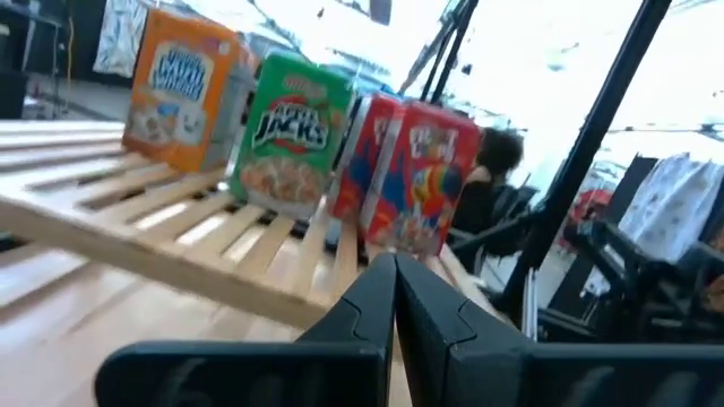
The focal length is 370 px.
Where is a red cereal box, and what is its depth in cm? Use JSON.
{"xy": [433, 139], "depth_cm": 31.4}
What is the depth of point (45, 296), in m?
0.36
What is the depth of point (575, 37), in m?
3.82
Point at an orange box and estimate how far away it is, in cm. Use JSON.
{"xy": [195, 74], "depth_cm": 30.7}
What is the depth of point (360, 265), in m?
0.28
